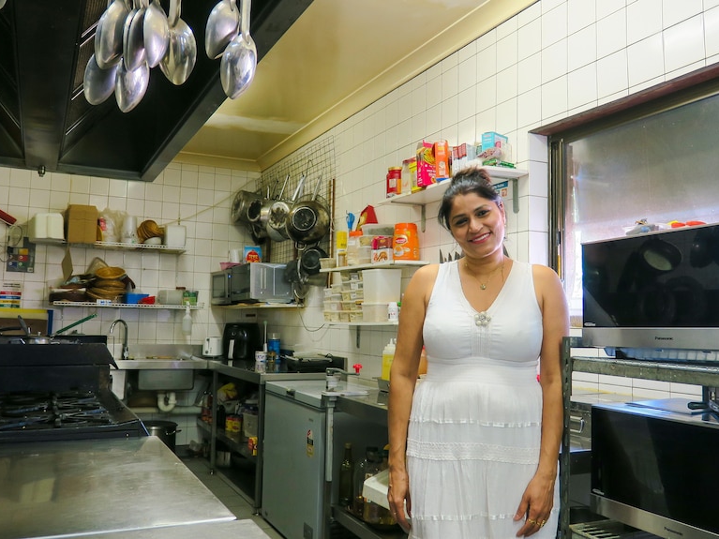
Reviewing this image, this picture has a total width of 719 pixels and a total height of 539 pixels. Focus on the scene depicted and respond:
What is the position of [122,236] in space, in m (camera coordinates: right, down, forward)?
(-2.01, -0.28, 5.34)

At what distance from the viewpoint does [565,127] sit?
2.73 meters

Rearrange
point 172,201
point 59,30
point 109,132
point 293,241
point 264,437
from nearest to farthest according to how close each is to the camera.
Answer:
point 59,30 → point 109,132 → point 264,437 → point 293,241 → point 172,201

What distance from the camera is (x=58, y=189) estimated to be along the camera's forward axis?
530cm

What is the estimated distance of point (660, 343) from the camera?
1.67 meters

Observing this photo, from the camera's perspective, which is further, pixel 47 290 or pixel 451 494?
pixel 47 290

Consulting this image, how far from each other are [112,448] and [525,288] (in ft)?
3.55

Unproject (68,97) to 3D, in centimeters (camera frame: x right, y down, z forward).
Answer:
(-64, -38, 139)

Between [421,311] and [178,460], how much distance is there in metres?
0.78

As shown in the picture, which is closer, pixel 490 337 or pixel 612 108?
pixel 490 337

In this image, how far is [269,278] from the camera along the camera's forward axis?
16.1ft

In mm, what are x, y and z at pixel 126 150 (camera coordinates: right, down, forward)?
(-759, -387, 2044)

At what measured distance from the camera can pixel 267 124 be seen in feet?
16.4

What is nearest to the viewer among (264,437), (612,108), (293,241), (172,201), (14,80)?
(14,80)

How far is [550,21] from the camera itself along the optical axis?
271cm

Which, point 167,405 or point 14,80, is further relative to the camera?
point 167,405

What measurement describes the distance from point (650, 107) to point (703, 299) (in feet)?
3.63

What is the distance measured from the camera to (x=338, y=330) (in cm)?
437

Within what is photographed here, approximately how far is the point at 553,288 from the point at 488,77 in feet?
5.54

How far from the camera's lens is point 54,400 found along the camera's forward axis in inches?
71.3

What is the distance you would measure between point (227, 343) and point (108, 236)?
1359 mm

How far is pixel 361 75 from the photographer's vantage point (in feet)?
13.1

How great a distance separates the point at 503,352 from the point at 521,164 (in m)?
1.42
